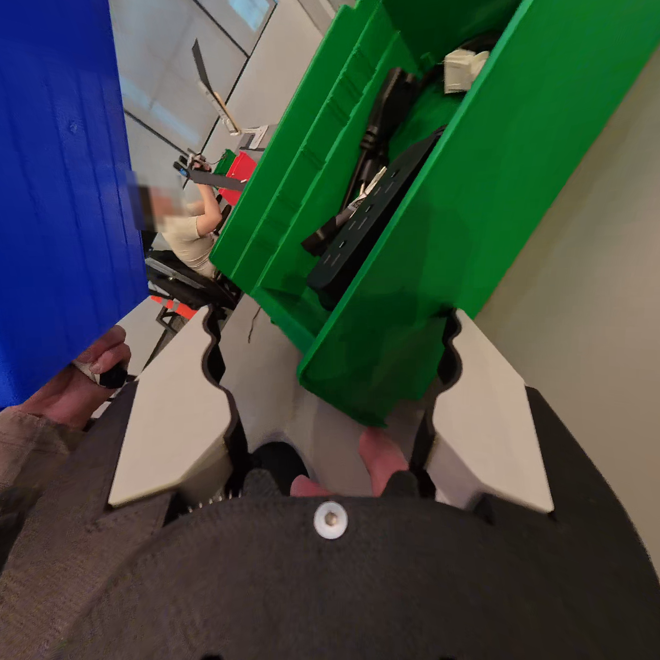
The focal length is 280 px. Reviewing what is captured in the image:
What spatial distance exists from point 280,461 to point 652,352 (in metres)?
0.227

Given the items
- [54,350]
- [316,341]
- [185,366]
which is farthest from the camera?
[54,350]

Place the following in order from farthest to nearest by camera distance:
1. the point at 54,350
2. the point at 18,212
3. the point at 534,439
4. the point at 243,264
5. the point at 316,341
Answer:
1. the point at 243,264
2. the point at 54,350
3. the point at 18,212
4. the point at 316,341
5. the point at 534,439

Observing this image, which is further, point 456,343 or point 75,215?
point 75,215

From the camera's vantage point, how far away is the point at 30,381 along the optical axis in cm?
14.1

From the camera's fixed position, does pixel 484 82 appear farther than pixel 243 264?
No

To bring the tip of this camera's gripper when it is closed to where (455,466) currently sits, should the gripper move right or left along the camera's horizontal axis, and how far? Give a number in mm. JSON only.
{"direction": "right", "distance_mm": 28}

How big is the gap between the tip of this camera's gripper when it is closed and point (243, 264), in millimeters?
140

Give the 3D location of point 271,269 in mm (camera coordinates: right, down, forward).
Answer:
(-56, -59, 268)

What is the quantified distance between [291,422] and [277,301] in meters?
0.113

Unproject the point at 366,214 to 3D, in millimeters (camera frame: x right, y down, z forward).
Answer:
(23, -71, 169)

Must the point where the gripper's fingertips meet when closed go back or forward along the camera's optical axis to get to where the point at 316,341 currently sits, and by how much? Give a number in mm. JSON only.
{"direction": "back", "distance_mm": 41}

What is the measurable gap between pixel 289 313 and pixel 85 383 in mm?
275

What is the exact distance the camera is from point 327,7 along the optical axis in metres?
3.568

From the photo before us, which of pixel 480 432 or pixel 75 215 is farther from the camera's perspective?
pixel 75 215

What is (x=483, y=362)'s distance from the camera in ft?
0.305

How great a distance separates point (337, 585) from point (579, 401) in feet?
0.439

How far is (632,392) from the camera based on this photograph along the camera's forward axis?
0.111m

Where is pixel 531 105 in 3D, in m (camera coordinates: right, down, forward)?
(0.077, -0.086, 0.105)

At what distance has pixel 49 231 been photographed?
0.500ft

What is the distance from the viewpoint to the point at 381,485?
5.10 inches

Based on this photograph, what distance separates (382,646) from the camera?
0.122 ft

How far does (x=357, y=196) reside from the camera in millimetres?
257

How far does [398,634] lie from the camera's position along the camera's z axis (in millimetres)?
38

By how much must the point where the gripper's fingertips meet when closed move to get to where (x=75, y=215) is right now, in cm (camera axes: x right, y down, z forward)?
(-16.1, -5.8, 2.2)

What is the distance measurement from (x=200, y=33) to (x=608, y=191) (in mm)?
5255

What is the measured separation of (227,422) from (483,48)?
1.013ft
